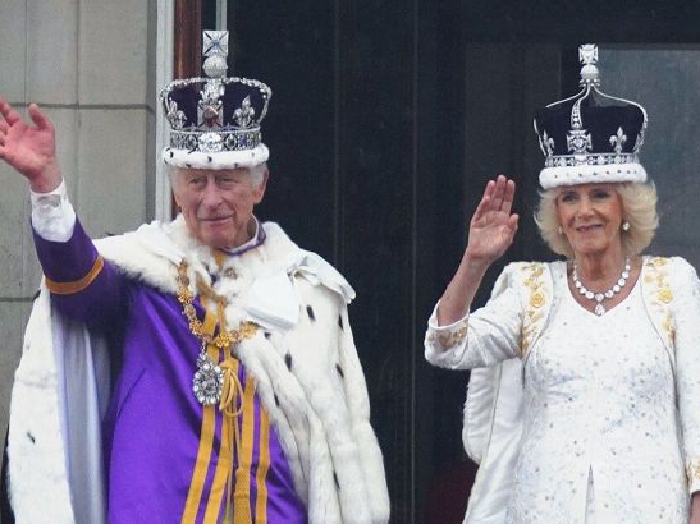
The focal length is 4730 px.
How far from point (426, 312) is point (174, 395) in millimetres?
5692

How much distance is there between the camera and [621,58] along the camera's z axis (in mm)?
18298

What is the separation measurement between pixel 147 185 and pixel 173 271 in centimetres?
298

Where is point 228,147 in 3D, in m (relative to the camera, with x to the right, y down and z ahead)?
(-0.32, -0.30, 12.32)

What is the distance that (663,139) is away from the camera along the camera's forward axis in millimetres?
18314

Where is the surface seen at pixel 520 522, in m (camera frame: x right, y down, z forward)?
(0.44, 0.68, 12.32)

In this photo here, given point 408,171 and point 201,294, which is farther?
point 408,171

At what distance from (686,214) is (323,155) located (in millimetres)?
1936

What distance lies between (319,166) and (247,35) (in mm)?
614

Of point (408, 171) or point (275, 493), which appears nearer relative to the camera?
point (275, 493)

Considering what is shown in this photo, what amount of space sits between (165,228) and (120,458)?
765 mm

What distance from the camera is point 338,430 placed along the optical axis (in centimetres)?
1223

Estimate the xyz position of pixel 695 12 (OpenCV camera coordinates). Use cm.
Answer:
(131, -95, 1791)

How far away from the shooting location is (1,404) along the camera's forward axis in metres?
15.2

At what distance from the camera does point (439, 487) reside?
693 inches

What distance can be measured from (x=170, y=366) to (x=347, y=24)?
5.07 metres

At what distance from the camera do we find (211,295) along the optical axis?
40.3 ft

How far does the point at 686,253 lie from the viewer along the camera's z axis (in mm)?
18252

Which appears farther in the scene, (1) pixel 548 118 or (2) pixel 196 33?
(2) pixel 196 33

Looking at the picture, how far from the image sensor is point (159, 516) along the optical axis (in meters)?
11.9

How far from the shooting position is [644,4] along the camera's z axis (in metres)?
18.0
